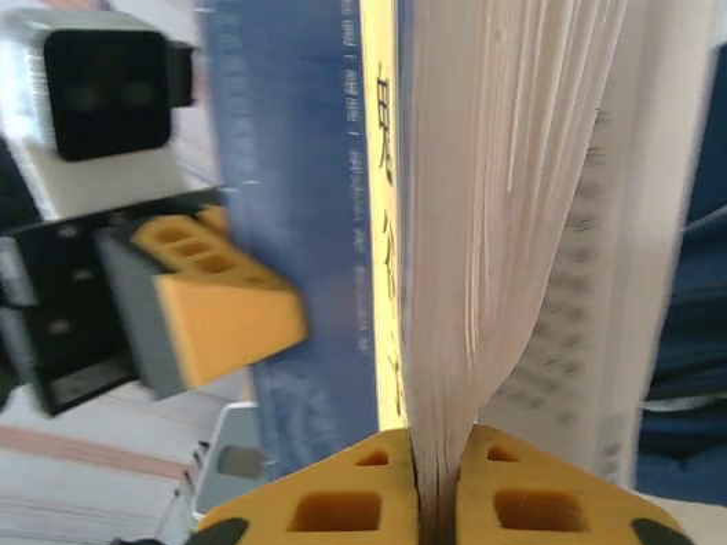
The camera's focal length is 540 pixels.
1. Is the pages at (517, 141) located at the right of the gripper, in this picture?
yes
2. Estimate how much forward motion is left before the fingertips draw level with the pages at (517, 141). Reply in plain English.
Along the gripper's pointing direction, the pages at (517, 141) lies ahead of the fingertips by 0.006 meters.
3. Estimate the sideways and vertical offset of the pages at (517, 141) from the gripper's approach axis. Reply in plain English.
The alignment correction needed for the pages at (517, 141) in gripper coordinates is 0.010 meters to the right and 0.053 meters up.
